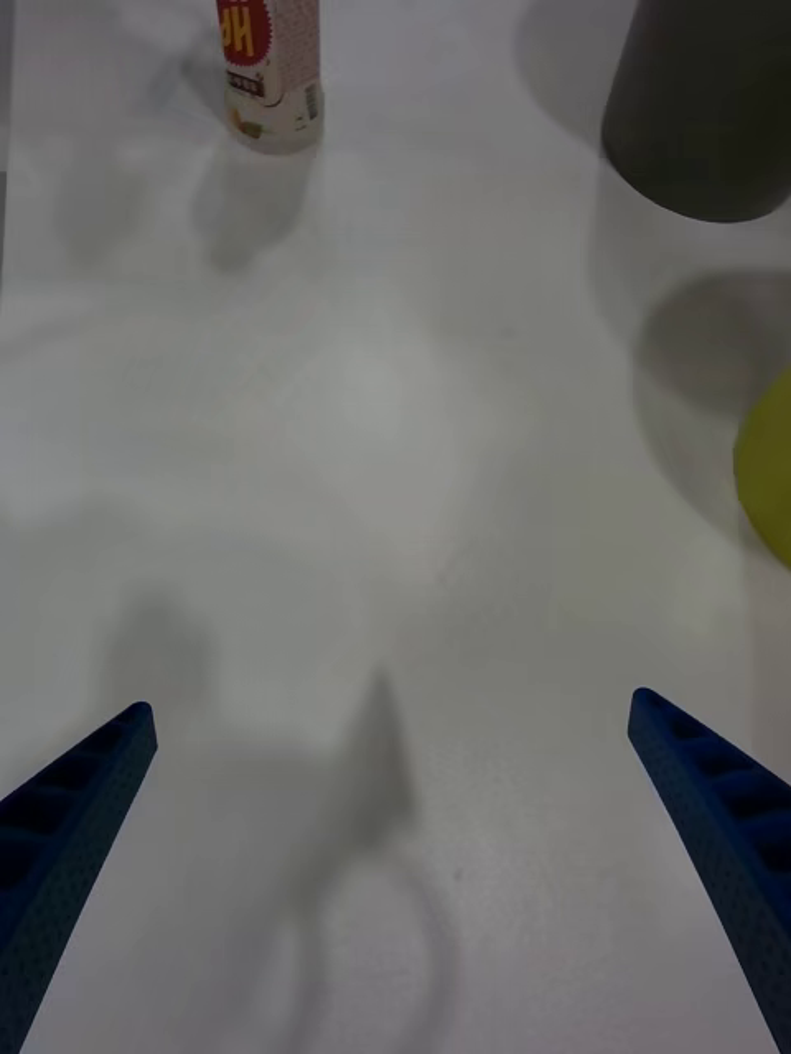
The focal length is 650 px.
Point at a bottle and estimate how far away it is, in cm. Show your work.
Pixel: (272, 86)
Opposite edges: (226, 77), (318, 73)
Apparent size = sqrt((318 - 226)^2 + (77 - 73)^2) = 92 px
Real size ≈ 5.9 cm
Depth = focal length * real size / apparent size = 650 * 5.9 / 92 = 41.7 cm
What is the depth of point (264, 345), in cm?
38.3
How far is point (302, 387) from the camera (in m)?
0.374
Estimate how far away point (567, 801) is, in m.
0.309
